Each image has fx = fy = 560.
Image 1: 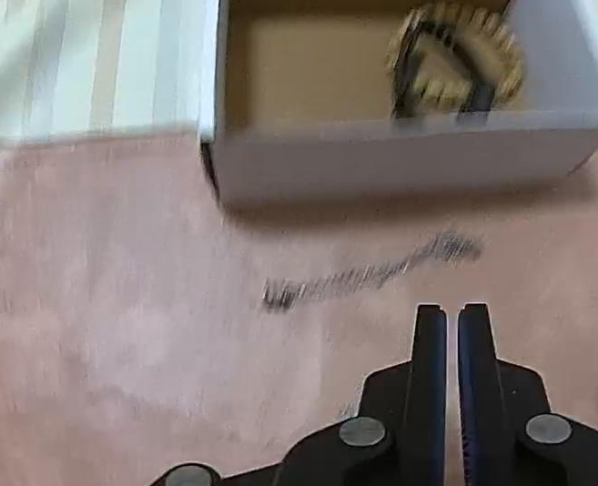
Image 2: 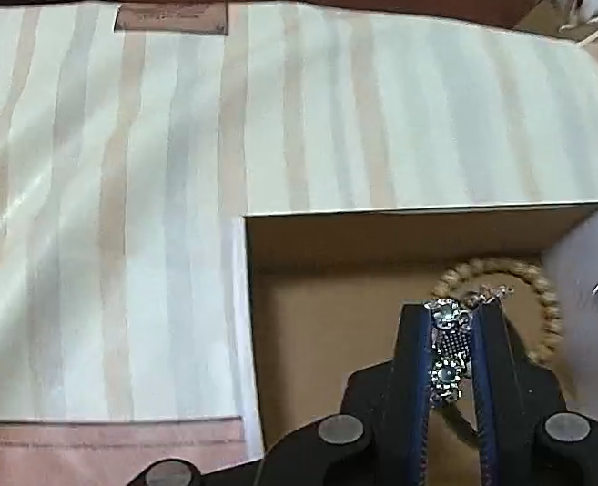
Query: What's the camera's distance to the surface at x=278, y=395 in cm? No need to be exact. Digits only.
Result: 26
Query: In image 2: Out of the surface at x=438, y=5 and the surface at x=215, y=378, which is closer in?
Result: surface at x=215, y=378
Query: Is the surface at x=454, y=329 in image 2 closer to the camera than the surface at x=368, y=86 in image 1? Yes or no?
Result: Yes.
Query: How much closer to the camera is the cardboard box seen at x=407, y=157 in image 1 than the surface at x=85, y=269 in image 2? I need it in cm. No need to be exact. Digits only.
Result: 4
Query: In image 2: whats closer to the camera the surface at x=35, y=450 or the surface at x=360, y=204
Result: surface at x=35, y=450
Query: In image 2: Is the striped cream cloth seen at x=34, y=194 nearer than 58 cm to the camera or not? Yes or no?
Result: Yes.
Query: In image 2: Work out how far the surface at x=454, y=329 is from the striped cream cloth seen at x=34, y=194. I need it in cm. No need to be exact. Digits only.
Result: 24
